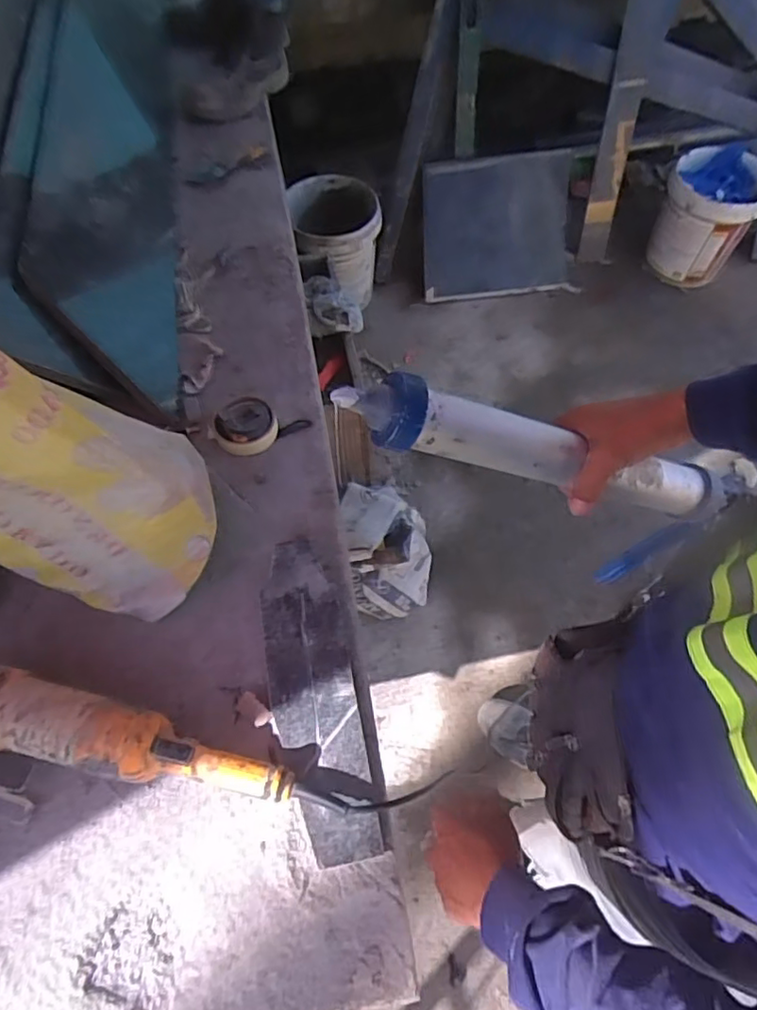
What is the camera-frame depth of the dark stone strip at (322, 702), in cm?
60.6
